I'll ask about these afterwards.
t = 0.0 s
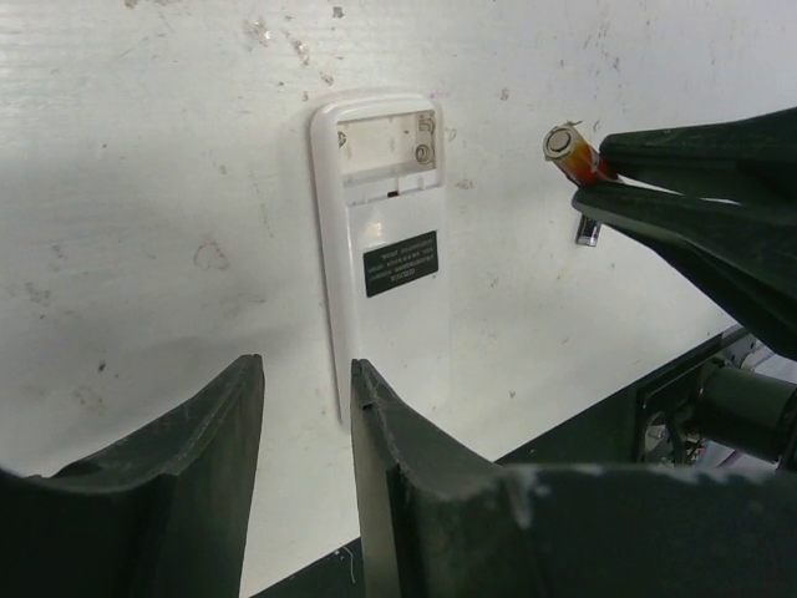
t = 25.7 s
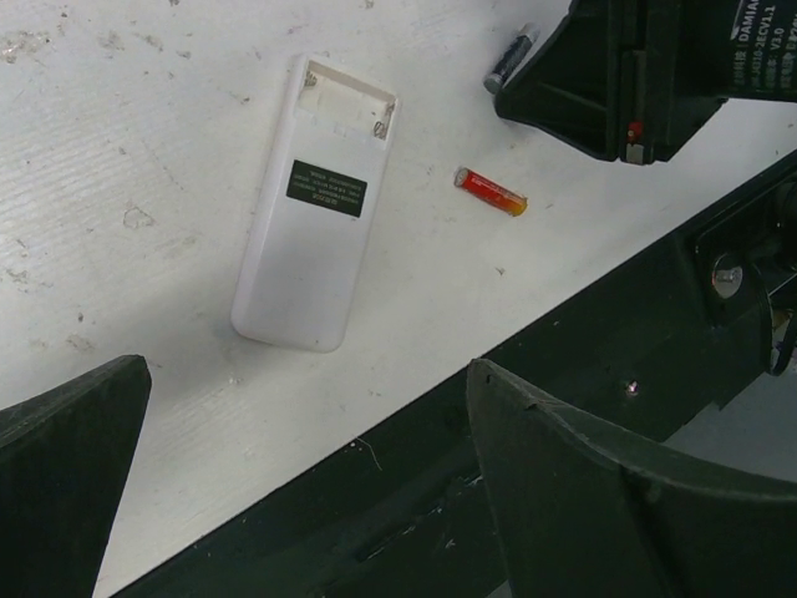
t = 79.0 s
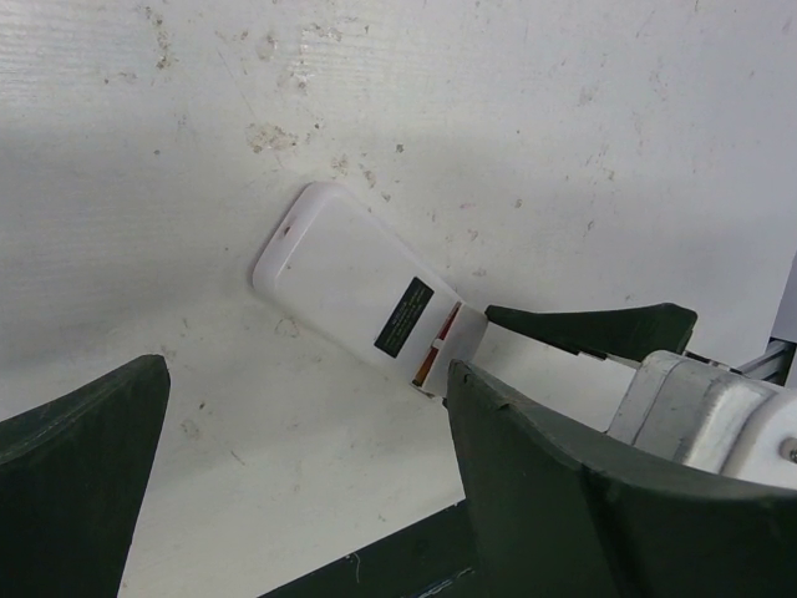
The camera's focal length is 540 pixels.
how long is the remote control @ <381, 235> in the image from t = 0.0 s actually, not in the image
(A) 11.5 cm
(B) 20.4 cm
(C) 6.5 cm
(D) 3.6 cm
(A)
